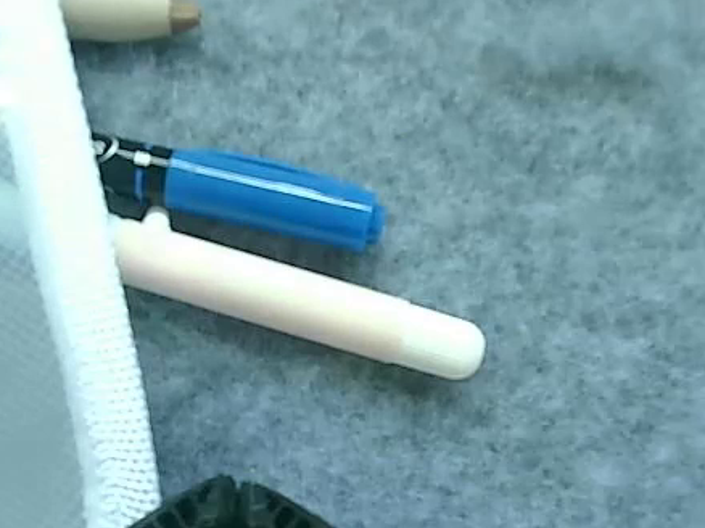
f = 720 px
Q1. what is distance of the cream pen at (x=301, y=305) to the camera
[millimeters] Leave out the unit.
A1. 131

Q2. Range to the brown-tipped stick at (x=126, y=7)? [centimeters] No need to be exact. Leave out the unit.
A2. 14

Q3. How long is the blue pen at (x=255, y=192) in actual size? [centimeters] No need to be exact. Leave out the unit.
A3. 5

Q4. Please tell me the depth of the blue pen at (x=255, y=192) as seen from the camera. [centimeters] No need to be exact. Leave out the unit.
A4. 13

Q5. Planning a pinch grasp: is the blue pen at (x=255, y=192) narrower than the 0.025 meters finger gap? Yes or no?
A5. yes

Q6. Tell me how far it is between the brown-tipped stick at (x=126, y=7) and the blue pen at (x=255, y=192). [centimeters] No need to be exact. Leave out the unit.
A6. 5

